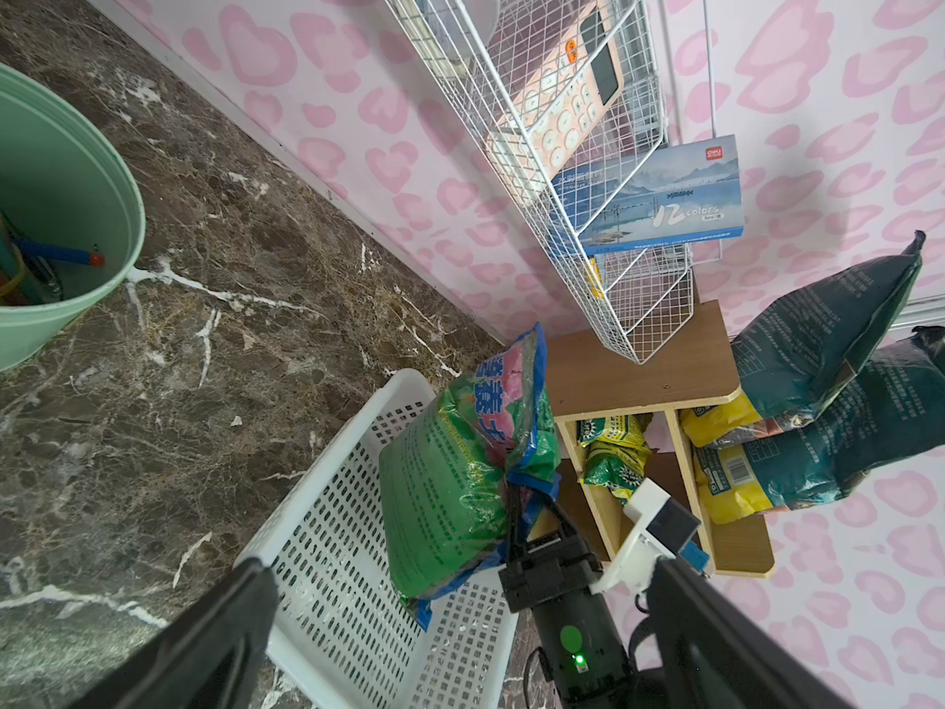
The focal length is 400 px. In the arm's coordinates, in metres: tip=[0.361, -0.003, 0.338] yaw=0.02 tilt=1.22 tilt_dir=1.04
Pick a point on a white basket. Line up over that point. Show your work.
White basket: at (351, 646)
Spot straight below the gripper: (65, 570)
Offset right in the picture ≈ 0.258 m
Offset up in the picture ≈ -0.070 m
Picture right, in the arm's axes = (cos(yaw), sin(yaw)) = (cos(0.02), sin(0.02)) = (1.000, 0.020)
Picture up, in the arm's axes = (-sin(yaw), cos(yaw)) = (-0.020, 1.000)
Move = offset right × picture right + offset up × picture up = 0.258 × (1.000, 0.020) + (-0.070) × (-0.020, 1.000) = (0.259, -0.065) m
New position = tip + move = (0.361, -0.003) + (0.259, -0.065) = (0.620, -0.068) m
Distance to move = √(0.259² + (-0.065)²) = 0.267 m
Lined up before moving (within 0.02 m)? 0.267 ≥ 0.02, so no
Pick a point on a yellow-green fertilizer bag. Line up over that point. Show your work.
Yellow-green fertilizer bag: at (481, 439)
Spot straight below the gripper: (65, 570)
Offset right in the picture ≈ 0.189 m
Offset up in the picture ≈ 0.090 m
Picture right, in the arm's axes = (cos(yaw), sin(yaw)) = (cos(0.02), sin(0.02)) = (1.000, 0.020)
Picture up, in the arm's axes = (-sin(yaw), cos(yaw)) = (-0.020, 1.000)
Move = offset right × picture right + offset up × picture up = 0.189 × (1.000, 0.020) + 0.090 × (-0.020, 1.000) = (0.187, 0.094) m
New position = tip + move = (0.361, -0.003) + (0.187, 0.094) = (0.548, 0.091) m
Distance to move = √(0.187² + 0.094²) = 0.209 m
Lined up before moving (within 0.02 m)? 0.209 ≥ 0.02, so no
